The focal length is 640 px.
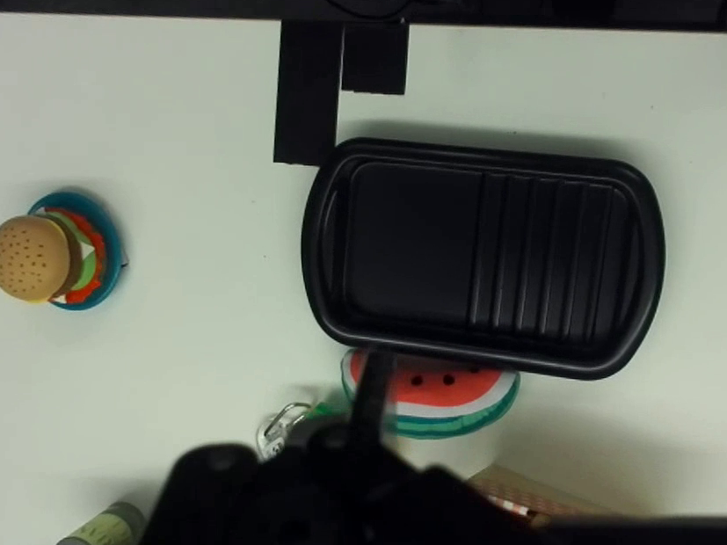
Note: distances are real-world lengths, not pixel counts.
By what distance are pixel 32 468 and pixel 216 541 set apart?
623 millimetres

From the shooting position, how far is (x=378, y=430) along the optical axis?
4.87 inches

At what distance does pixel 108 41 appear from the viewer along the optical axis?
0.554 m

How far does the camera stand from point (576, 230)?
0.450 metres

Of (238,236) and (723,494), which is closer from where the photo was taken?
(723,494)

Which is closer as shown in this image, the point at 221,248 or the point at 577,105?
the point at 577,105

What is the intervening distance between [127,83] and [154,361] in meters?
0.231

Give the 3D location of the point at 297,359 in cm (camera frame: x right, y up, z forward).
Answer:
(-5.3, -7.1, 53.5)

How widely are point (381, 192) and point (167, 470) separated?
0.313 m

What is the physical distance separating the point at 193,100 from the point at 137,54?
0.197ft

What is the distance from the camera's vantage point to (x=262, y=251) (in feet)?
1.750

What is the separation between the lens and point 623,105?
43.8 centimetres

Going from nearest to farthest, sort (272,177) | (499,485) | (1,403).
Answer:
(499,485) < (272,177) < (1,403)

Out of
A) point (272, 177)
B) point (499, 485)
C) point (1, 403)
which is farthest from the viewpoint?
point (1, 403)

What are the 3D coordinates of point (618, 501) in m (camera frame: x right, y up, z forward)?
(0.194, -0.175, 0.468)

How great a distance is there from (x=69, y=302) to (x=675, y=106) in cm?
49.8

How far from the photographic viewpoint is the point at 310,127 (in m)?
0.509

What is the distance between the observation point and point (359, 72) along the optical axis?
19.39 inches

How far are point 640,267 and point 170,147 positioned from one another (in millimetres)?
378

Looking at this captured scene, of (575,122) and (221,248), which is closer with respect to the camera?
(575,122)

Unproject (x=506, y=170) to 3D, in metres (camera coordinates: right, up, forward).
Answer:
(0.102, 0.073, 0.452)

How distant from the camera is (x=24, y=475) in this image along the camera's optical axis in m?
0.635

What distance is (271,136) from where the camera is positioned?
1.706ft
